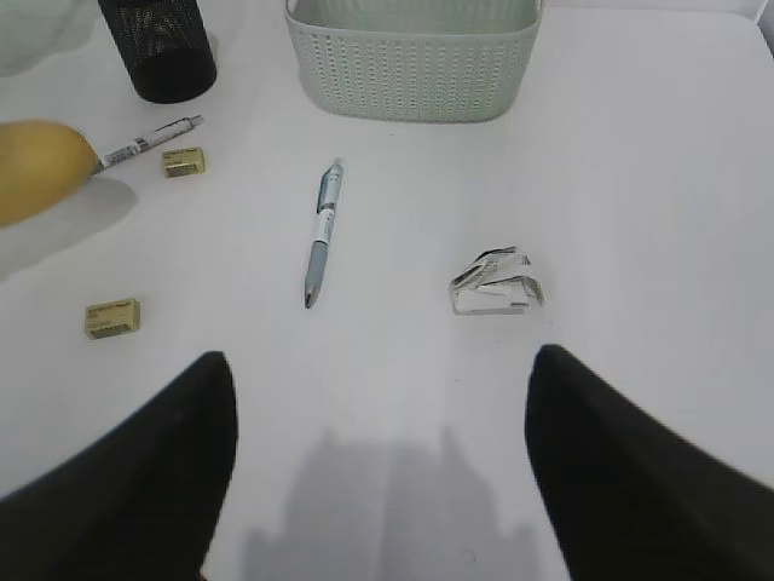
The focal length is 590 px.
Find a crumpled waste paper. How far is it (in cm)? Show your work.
Position in the image: (498, 282)
Endpoints: (451, 280), (538, 280)
Size in pixels = 538 - 451 = 87 px
Physical size ~ 5.7 cm
Depth = focal length * physical size / size in pixels = 590 * 5.7 / 87 = 38.7 cm
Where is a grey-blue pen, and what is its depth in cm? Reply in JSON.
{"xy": [321, 234], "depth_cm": 42.9}
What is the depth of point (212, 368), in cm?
10.8
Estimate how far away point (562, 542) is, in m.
0.10
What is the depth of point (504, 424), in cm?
34.7
